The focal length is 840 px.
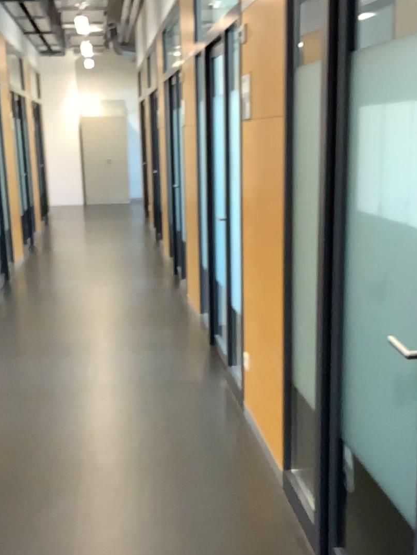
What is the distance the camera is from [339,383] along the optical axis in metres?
2.87

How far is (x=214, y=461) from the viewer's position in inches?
152

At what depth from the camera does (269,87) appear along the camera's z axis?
3615mm

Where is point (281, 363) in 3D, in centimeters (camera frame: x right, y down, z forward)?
(32, 39, 372)

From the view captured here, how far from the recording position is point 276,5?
3464mm

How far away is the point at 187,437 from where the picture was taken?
13.7 ft

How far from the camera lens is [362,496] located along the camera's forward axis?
10.1 feet

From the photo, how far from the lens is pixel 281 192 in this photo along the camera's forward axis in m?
3.65

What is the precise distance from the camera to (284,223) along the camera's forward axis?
366 centimetres

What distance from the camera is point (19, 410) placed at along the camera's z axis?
15.1 ft

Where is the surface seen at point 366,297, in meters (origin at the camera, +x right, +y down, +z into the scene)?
(0.49, 0.06, 2.59)

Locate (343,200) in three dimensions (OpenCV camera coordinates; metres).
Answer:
(0.43, -0.25, 2.74)
